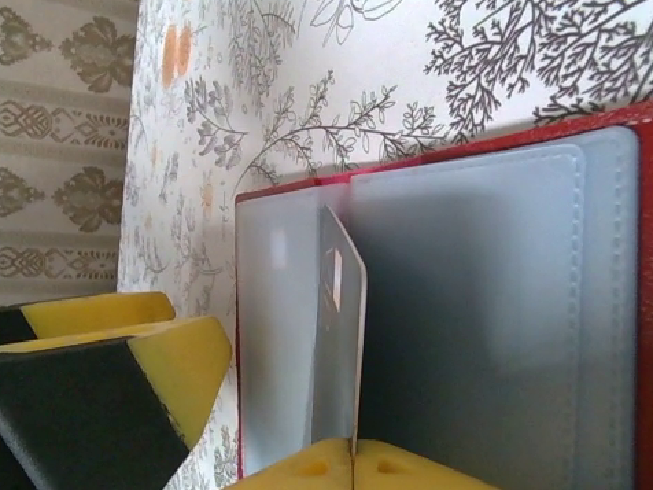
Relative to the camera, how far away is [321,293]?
13.5 centimetres

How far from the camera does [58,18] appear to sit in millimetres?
495

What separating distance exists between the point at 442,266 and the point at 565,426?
0.115 ft

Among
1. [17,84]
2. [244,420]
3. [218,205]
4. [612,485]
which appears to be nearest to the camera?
[612,485]

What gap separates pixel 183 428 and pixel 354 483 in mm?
86

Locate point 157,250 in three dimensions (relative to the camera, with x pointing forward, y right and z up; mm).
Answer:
(356, -111, -4)

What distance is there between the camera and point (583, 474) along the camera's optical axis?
0.238ft

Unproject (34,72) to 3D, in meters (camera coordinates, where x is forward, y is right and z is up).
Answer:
(0.500, -0.266, 0.158)

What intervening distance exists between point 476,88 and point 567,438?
0.063m

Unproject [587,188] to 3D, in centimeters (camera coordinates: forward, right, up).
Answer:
(7.4, 3.7, 0.8)

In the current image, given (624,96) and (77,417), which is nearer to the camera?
(624,96)

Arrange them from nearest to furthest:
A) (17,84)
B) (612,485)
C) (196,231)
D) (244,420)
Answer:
(612,485) → (244,420) → (196,231) → (17,84)

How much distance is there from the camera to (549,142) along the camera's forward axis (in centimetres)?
8.1

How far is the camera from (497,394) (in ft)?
0.287

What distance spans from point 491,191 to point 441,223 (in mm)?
13

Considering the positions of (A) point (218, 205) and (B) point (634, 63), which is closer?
(B) point (634, 63)

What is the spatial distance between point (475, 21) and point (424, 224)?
3.9cm

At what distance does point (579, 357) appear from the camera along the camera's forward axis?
75 millimetres

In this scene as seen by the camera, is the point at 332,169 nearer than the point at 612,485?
No

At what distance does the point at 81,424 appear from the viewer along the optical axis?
132 mm

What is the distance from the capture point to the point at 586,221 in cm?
7.4

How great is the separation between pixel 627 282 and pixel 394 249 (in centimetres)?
5.1

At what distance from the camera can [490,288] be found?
8.9 cm
